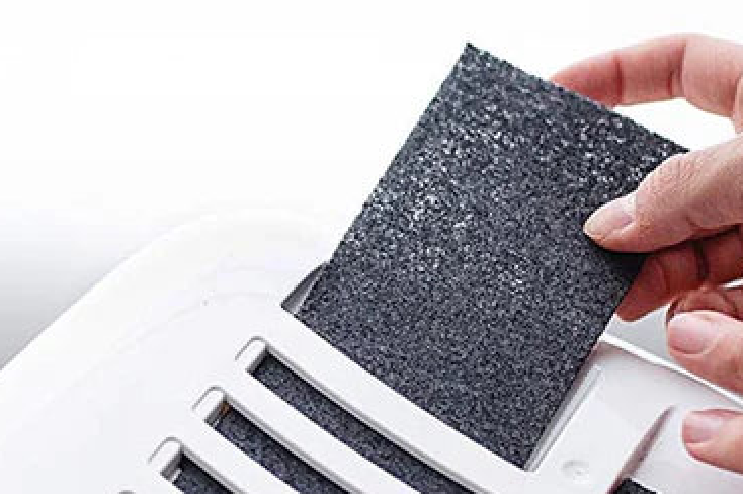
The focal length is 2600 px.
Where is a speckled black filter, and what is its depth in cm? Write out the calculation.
Position in the image: (486, 254)
Edges: (426, 407), (551, 88)
Apparent span = √((551 - 426)² + (407 - 88)²) = 343 px
Real span ≈ 9.0 cm
Distance = focal length · real span / apparent span = 2600 · 9.0 / 343 = 68.2 cm
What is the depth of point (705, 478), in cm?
66.0
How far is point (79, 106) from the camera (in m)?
0.834
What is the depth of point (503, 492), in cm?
64.0
